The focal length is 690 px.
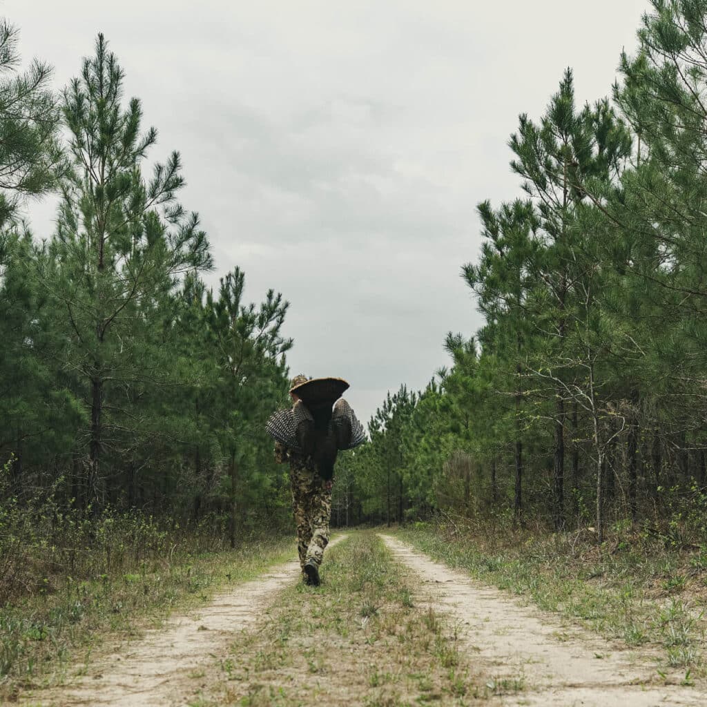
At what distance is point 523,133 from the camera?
13.0 m

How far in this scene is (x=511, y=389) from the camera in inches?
589

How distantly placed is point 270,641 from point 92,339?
30.5 ft

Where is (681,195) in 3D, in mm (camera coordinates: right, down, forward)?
(3876, -1863, 8094)

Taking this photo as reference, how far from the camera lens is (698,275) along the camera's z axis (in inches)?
315

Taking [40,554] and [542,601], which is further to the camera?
[40,554]

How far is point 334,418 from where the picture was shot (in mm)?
8336

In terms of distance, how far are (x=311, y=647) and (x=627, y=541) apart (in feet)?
23.1

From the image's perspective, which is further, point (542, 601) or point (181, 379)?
point (181, 379)

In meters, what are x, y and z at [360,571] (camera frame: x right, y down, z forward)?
(0.10, 2.94, 9.24)

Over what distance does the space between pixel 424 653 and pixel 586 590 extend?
13.0ft

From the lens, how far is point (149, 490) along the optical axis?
23.8 m

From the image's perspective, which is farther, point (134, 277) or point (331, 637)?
point (134, 277)

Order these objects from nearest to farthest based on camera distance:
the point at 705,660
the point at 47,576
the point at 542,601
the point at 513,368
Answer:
the point at 705,660 → the point at 542,601 → the point at 47,576 → the point at 513,368

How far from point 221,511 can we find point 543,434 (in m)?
11.5

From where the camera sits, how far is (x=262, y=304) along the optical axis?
19.2m

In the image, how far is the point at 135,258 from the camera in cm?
1280

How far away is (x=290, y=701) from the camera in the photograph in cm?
320

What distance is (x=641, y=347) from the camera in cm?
900

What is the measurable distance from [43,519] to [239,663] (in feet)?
20.3

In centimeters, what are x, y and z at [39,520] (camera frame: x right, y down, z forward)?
(-457, 243, 998)

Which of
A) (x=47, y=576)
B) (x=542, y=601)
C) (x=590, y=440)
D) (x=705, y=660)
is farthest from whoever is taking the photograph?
(x=590, y=440)

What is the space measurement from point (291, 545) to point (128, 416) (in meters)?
7.47
